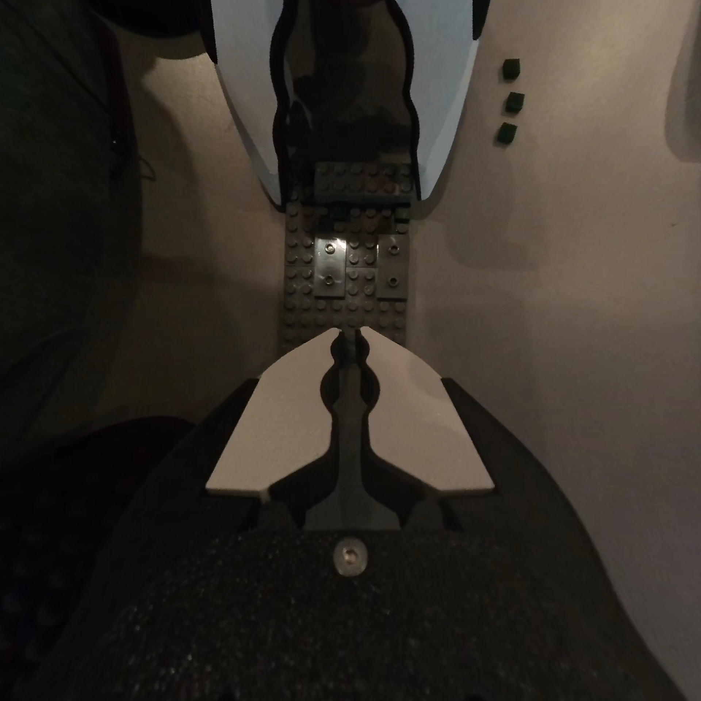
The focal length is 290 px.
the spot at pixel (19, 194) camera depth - 10.9 centimetres
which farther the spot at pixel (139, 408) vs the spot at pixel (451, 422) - the spot at pixel (139, 408)
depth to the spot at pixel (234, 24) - 10.7 centimetres
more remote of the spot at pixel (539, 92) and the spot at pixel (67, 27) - the spot at pixel (539, 92)
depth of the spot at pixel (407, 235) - 15.0 centimetres
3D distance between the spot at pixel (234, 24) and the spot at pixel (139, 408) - 17.1 centimetres
